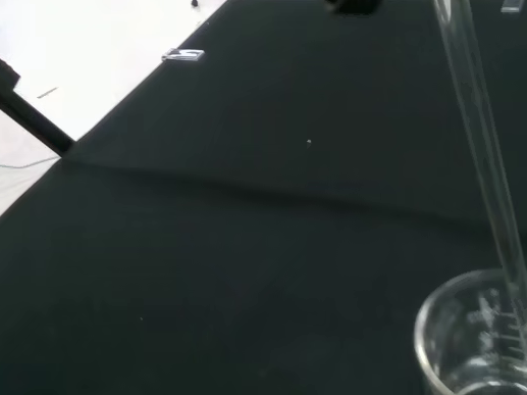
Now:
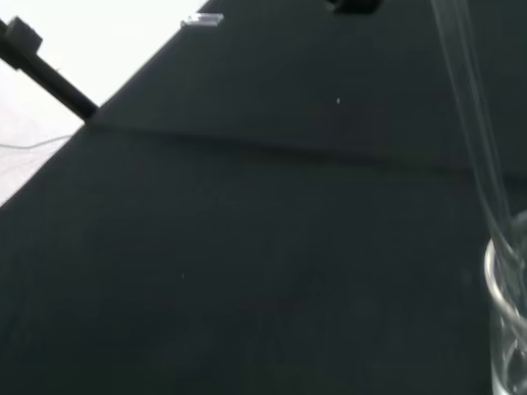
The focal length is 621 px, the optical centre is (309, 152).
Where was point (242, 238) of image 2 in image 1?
[203, 281]
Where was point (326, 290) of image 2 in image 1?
[282, 337]
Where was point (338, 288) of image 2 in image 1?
[294, 335]
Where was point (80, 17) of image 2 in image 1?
[79, 38]
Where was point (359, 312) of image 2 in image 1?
[312, 361]
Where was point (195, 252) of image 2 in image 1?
[156, 295]
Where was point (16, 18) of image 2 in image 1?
out of view
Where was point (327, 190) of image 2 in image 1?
[291, 232]
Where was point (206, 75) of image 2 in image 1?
[182, 111]
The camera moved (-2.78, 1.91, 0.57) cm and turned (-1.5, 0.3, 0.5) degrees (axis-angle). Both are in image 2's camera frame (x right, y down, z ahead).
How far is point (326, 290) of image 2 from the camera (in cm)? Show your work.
Same point in image 1: (282, 337)
Lens distortion: small
Corrected for the turn = (282, 337) rotated by (1.5, -0.3, -0.5) degrees = (280, 320)
Parallax in x = 280 - 326 = -46 px
Pixels from centre = 280 - 309 = -29 px
Depth = (focal length * move right - pixels from centre * move ahead) / parallax = (621 * (-2.78) - (-29) * 0.57) / (-46) = (-1726.38 - (-16.53)) / (-46) = -1709.85 / (-46) = 37.2 cm
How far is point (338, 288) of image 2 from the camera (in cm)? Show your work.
Same point in image 1: (294, 335)
Lens distortion: small
Corrected for the turn = (294, 335) rotated by (1.5, -0.3, -0.5) degrees = (292, 318)
Parallax in x = 292 - 338 = -46 px
Pixels from centre = 292 - 309 = -17 px
Depth = (focal length * move right - pixels from centre * move ahead) / parallax = (621 * (-2.78) - (-17) * 0.57) / (-46) = (-1726.38 - (-9.69)) / (-46) = -1716.69 / (-46) = 37.3 cm
